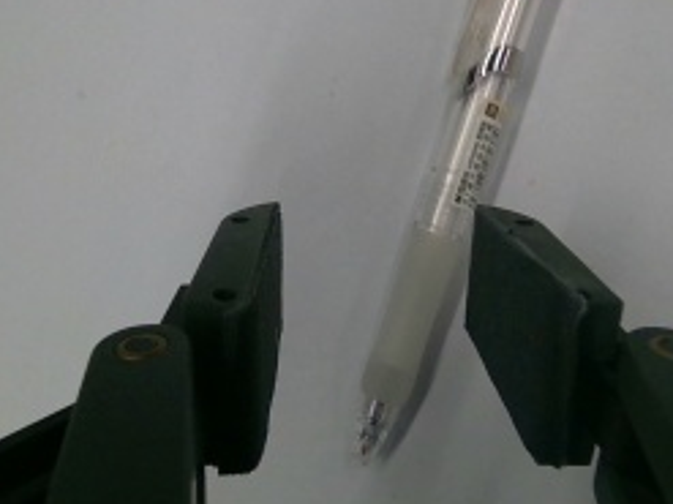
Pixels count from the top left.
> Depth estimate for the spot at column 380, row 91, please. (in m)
0.150 meters.
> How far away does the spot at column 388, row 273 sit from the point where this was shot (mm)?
147 millimeters.
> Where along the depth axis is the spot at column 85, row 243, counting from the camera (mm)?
175 millimeters.
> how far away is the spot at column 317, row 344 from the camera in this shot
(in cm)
15.1 centimeters.
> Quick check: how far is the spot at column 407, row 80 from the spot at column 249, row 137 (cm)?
4.5 centimeters.
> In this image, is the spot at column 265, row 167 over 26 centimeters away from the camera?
No.
